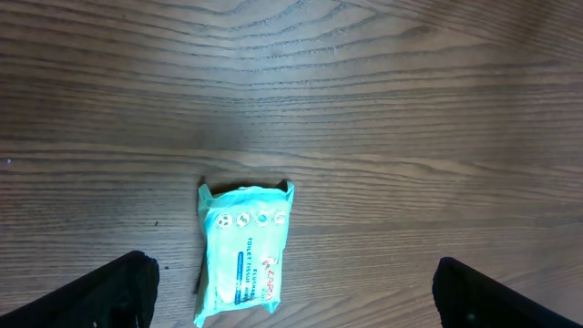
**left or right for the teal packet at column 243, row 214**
left

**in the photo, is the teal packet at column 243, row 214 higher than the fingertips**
yes

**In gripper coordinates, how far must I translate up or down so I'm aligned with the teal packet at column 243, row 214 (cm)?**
6.5 down

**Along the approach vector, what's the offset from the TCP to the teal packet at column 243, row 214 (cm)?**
12.0

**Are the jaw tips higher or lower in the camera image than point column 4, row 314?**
higher

